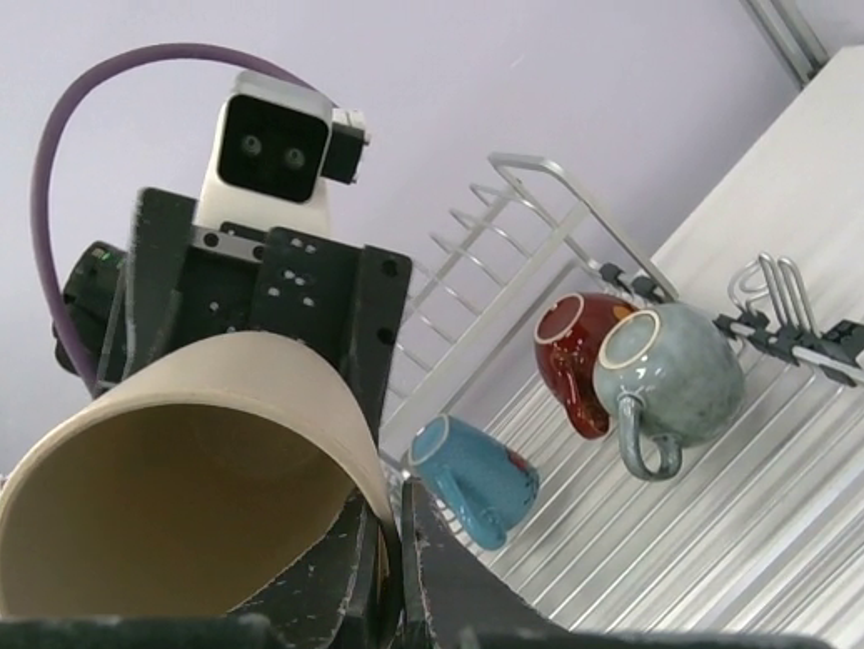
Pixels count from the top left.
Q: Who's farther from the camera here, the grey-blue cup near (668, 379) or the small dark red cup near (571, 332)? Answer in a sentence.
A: Ranking the grey-blue cup near (668, 379) and the small dark red cup near (571, 332) by depth, the farther comes out as the small dark red cup.
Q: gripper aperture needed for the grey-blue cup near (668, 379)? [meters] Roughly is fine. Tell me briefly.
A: The width of the grey-blue cup near (668, 379) is 0.09 meters.
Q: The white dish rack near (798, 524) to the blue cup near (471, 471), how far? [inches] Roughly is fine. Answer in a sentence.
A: Going straight from the white dish rack near (798, 524) to the blue cup near (471, 471) covers 10 inches.
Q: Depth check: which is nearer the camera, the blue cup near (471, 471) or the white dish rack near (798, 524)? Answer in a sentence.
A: Of the two, the blue cup near (471, 471) and the white dish rack near (798, 524), the one nearest the camera is the white dish rack.
